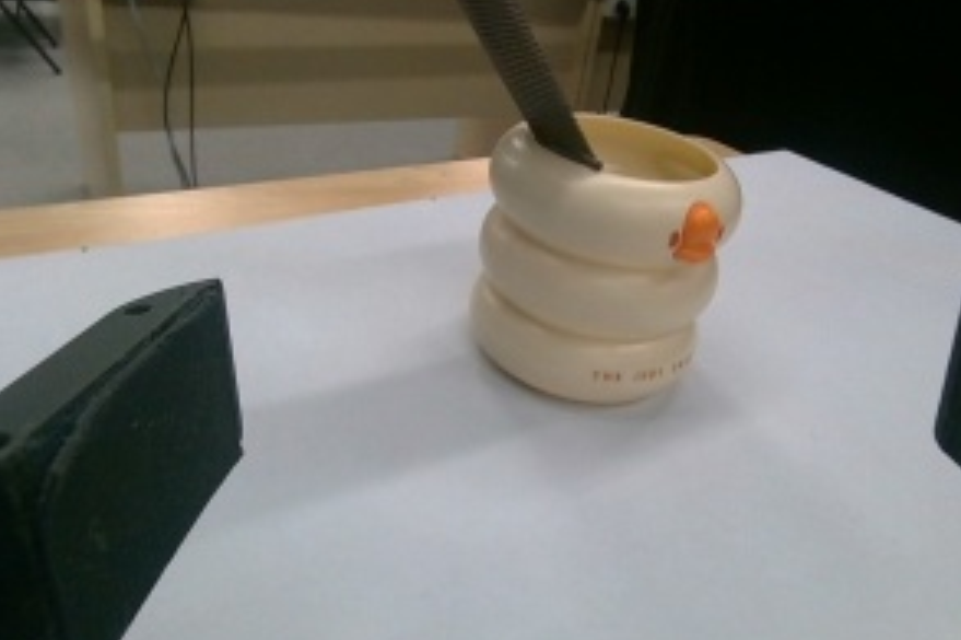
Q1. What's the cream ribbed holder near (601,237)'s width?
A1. Approximately 0.098 metres.

